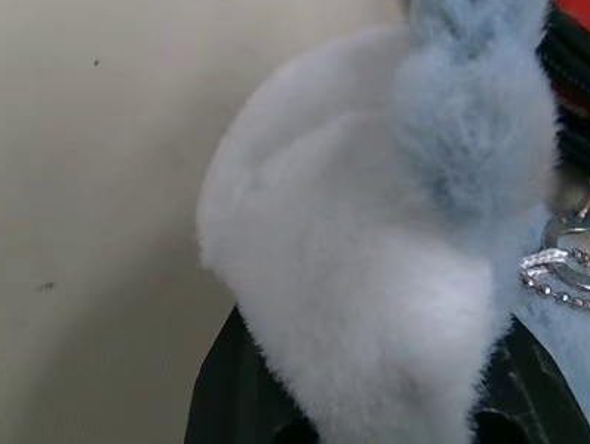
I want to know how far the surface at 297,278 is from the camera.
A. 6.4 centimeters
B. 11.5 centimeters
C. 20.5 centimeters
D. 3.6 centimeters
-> A
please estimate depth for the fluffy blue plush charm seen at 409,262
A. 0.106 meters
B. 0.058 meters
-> B
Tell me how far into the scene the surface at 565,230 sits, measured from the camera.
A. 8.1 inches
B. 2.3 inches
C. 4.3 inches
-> C
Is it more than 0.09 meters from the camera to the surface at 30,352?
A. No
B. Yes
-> B
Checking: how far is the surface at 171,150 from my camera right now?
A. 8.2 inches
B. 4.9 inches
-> B
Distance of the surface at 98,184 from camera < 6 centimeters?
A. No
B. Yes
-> A
